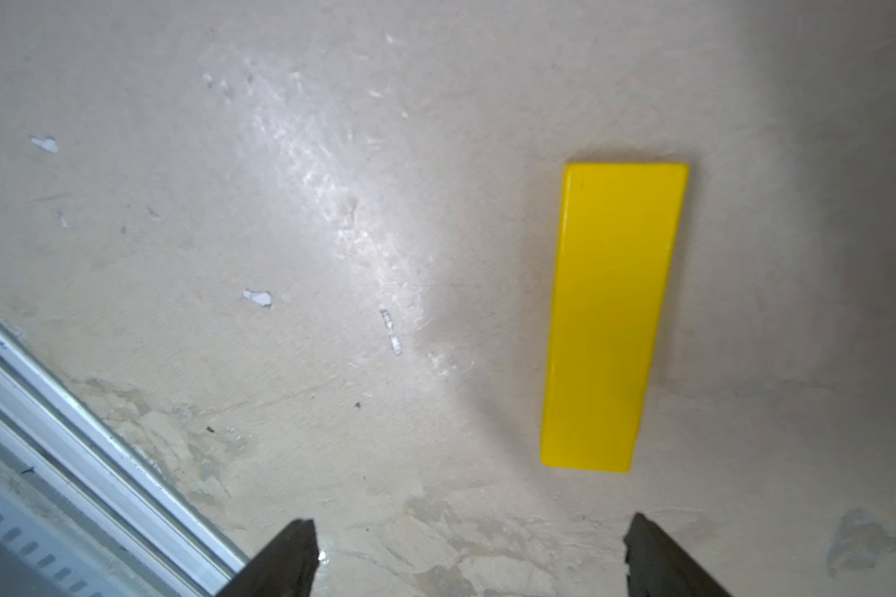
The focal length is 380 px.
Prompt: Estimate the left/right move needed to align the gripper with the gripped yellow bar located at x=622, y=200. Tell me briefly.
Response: Around 37 millimeters to the right.

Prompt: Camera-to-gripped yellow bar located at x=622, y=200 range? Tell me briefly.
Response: About 96 millimeters from the camera.

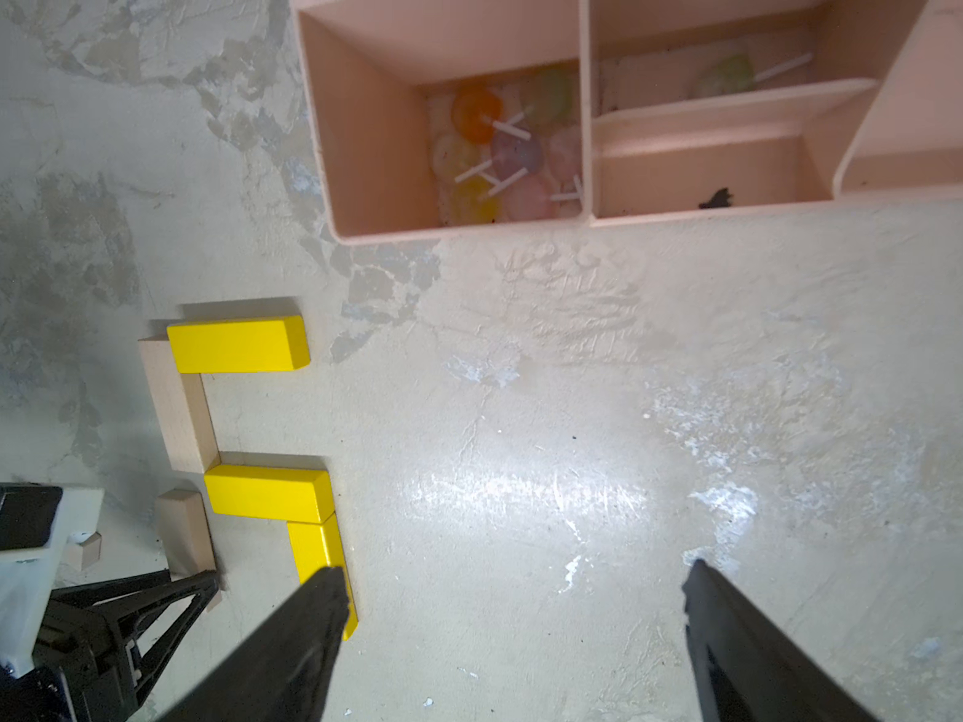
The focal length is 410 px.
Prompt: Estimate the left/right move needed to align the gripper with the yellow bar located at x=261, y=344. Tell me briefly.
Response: Around 157 millimeters to the left.

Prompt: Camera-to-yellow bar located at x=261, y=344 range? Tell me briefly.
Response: About 253 millimeters from the camera.

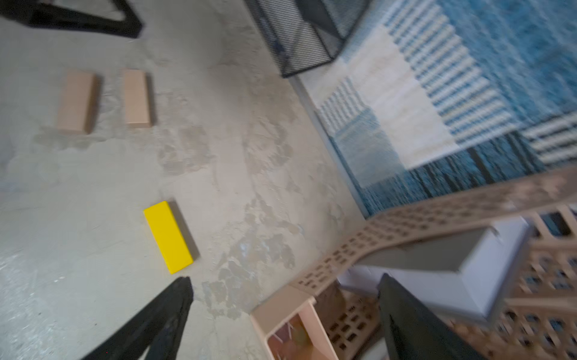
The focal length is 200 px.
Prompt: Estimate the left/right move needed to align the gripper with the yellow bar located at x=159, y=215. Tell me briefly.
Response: Around 177 millimeters to the left.

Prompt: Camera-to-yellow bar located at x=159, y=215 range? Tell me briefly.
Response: About 280 millimeters from the camera.

